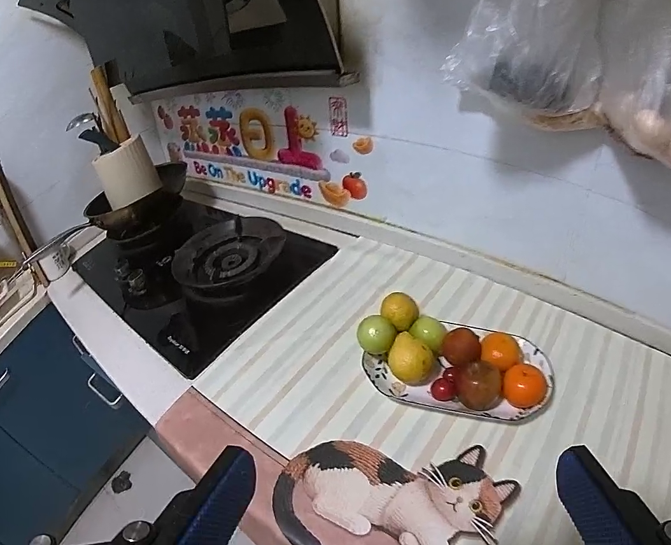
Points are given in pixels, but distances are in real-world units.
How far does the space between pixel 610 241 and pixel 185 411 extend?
27.59 inches

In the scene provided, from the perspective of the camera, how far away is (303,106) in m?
0.745

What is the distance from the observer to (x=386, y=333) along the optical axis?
51.2 centimetres

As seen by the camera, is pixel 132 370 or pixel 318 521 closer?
pixel 318 521

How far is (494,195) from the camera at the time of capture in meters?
0.596

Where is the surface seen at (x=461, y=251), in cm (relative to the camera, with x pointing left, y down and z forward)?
(-22.9, -4.2, 69.3)

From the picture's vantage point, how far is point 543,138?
490 mm

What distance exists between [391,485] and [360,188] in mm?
561

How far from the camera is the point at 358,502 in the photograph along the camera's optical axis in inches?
15.67

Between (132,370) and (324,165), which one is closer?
(132,370)

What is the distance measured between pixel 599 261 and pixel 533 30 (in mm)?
384

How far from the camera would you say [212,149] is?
3.359 ft

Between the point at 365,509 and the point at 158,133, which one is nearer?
the point at 365,509

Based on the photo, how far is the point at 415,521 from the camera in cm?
36.8

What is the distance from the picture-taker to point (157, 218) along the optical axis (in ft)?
3.037

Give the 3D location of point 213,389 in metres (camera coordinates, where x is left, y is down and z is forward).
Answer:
(0.192, 0.171, 0.561)

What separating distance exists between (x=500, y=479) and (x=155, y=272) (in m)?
0.797
